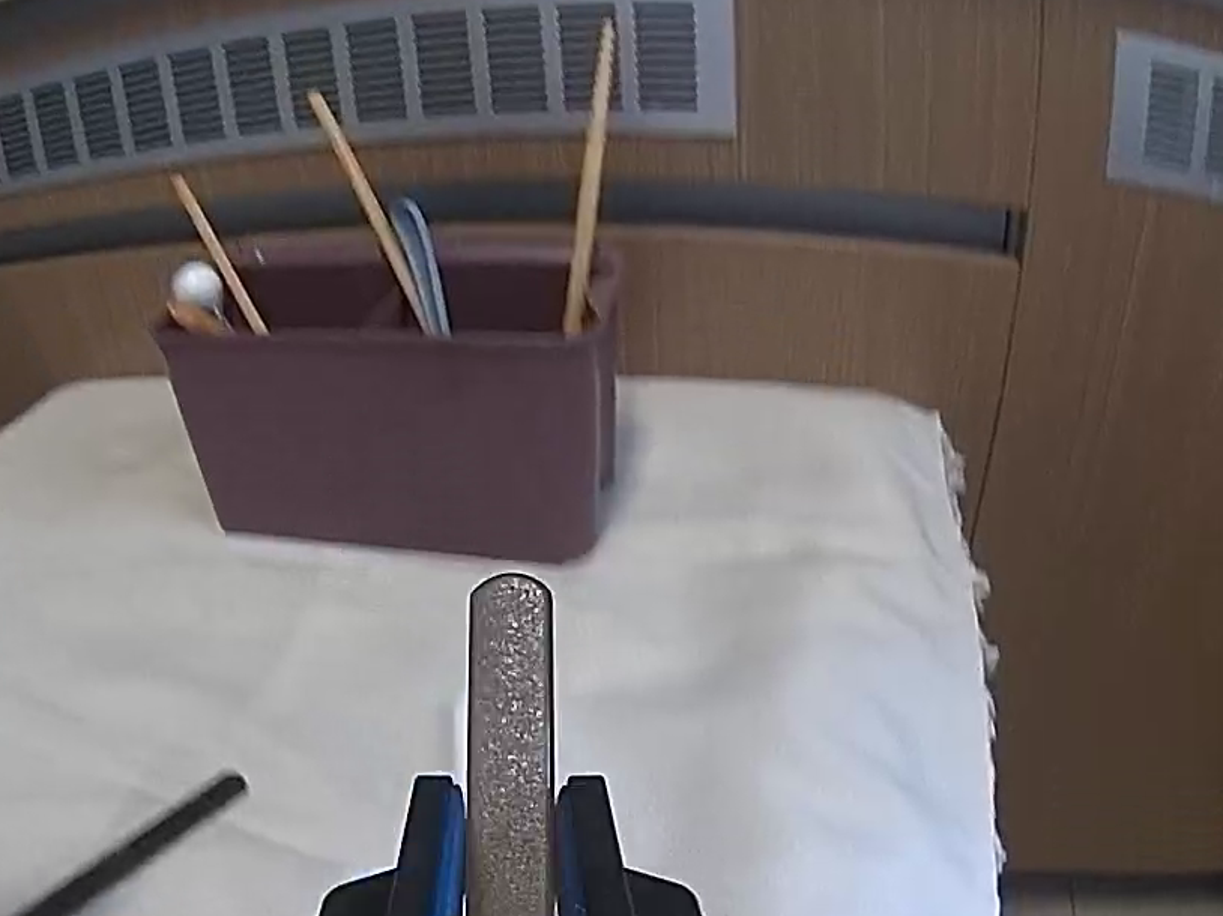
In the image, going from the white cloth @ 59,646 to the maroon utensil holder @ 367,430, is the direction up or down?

up

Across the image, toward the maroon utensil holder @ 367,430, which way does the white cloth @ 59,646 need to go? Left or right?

right

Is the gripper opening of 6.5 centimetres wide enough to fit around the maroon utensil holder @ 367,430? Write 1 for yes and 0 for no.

0

